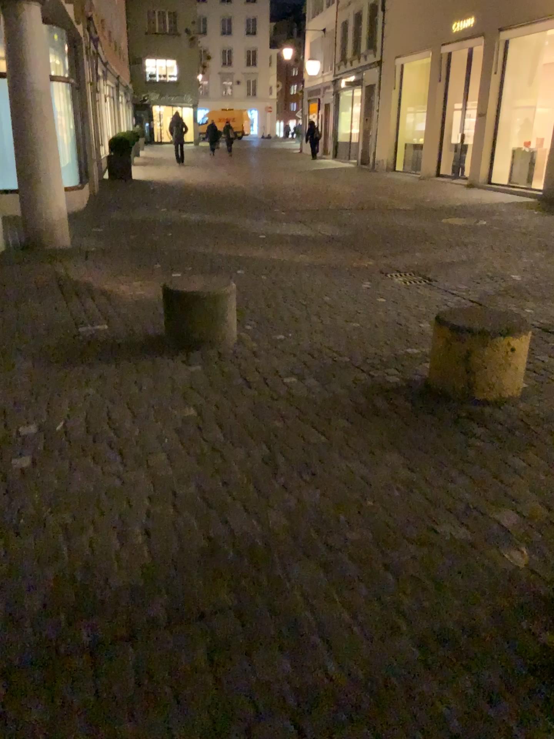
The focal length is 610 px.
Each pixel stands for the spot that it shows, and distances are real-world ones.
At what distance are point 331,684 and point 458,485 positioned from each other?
115 centimetres

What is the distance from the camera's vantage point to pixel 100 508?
7.50 feet

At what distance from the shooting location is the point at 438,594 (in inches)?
72.6

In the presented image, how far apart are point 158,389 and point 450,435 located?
155 centimetres

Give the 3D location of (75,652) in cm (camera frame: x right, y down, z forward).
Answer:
(-54, 78, 164)

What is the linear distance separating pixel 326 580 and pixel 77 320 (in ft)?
10.9

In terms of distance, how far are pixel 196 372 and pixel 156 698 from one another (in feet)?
7.37

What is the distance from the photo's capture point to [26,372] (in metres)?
3.64

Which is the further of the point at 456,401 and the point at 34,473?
the point at 456,401

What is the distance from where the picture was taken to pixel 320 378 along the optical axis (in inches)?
140

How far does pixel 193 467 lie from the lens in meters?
2.57

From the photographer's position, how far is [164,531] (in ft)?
7.06

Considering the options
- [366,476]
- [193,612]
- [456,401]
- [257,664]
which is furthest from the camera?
[456,401]

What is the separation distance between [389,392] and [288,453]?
3.02 feet

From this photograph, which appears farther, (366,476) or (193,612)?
(366,476)

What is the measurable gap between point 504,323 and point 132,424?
2.00m

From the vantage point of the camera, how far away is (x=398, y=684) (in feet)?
5.04

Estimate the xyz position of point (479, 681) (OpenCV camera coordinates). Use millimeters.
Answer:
(512, 806, 1548)

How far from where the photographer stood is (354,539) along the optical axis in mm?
2090

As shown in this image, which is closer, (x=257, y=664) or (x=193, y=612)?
(x=257, y=664)

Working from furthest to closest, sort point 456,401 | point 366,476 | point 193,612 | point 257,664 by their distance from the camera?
point 456,401 → point 366,476 → point 193,612 → point 257,664

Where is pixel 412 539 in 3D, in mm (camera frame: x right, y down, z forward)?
(469, 611, 2105)

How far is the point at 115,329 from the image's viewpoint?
4410mm
